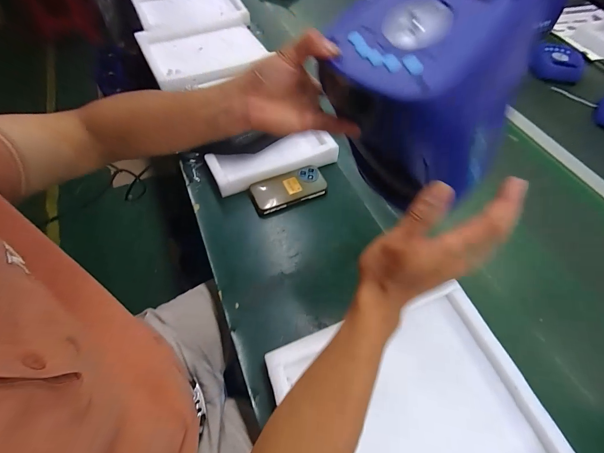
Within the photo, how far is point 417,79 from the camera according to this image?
0.221 m

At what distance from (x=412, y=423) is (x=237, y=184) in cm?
52.3

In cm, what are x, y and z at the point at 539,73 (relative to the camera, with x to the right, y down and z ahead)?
(80.8, -52.0, 95.3)

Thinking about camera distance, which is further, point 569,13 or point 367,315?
point 569,13

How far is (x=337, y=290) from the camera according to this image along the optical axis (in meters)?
0.516

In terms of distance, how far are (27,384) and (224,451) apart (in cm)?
39.6

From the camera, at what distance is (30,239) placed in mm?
255

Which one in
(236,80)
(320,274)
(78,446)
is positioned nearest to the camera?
(78,446)

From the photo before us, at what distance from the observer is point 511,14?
0.688ft

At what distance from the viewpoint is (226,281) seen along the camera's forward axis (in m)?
0.510

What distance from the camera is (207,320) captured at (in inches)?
22.57

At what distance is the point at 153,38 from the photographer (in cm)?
88.1

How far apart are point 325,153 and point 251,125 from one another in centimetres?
35.2

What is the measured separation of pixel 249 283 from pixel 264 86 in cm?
34.5

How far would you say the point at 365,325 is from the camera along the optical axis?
237 mm

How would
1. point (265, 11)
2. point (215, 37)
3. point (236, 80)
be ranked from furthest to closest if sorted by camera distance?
point (265, 11) → point (215, 37) → point (236, 80)

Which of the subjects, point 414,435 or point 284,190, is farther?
point 284,190

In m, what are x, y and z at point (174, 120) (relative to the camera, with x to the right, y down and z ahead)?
(-0.148, -0.123, 0.325)

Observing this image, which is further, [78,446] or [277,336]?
[277,336]

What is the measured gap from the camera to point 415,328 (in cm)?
48.4

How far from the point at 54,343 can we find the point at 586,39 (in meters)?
1.788

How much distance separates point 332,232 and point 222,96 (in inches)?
13.51

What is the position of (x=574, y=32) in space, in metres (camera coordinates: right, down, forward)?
(1.114, -0.794, 1.146)
